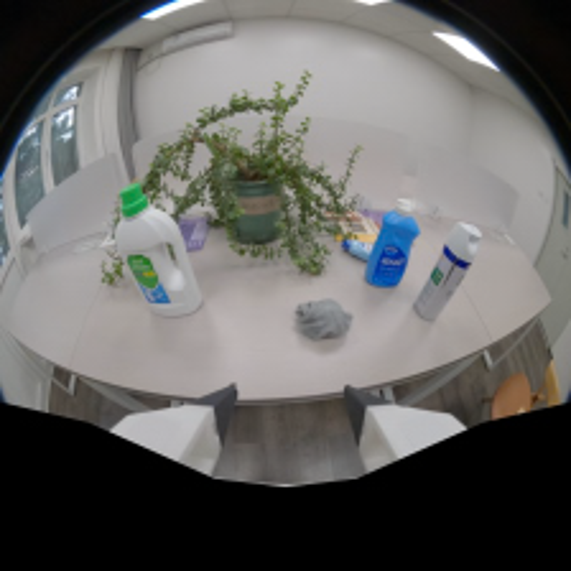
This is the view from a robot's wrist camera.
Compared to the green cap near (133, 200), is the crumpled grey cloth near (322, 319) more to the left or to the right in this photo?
right
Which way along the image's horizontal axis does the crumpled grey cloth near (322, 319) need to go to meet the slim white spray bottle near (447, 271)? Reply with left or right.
right
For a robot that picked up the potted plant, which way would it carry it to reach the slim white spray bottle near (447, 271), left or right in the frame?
right
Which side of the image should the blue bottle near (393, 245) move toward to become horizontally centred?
left
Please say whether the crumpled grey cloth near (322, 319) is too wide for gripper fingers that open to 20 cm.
No.
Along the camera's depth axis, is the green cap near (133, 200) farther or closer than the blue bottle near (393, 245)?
closer
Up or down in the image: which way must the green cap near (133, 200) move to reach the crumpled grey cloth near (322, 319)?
down
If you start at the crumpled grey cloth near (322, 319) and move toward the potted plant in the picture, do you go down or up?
up
